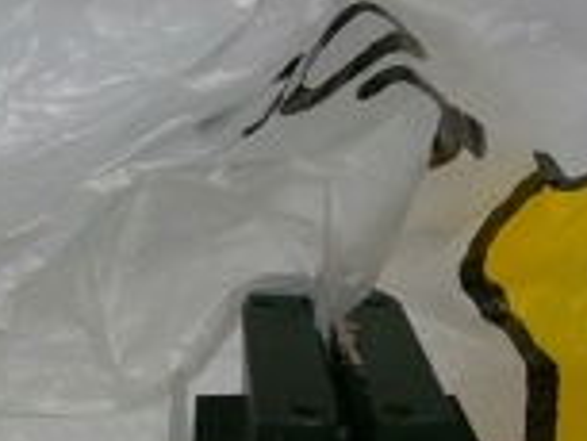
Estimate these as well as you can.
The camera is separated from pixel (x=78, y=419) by 0.221 meters.
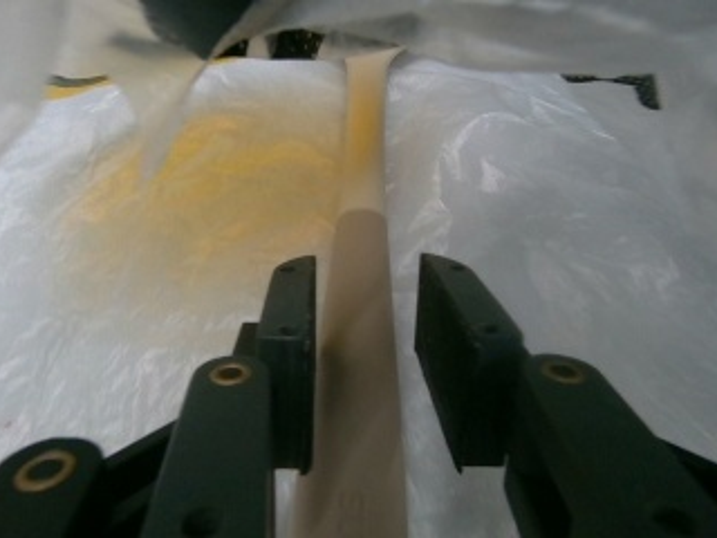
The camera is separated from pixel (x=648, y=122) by 0.220 meters.
